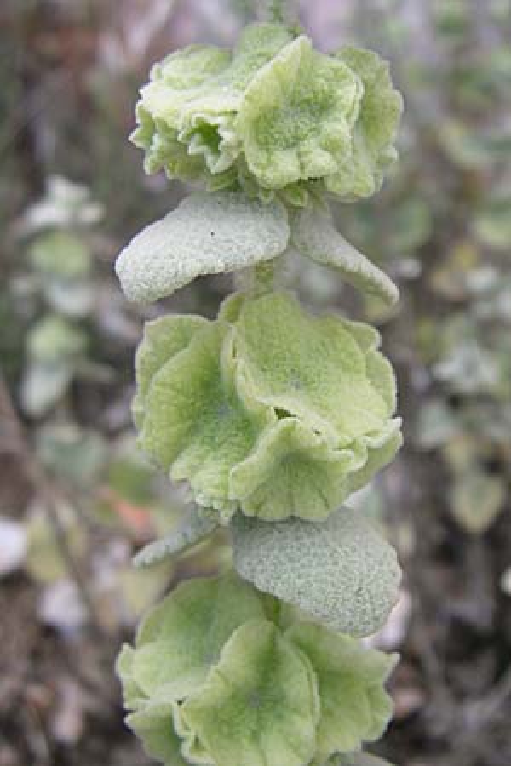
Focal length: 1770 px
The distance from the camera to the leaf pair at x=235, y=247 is 20cm.
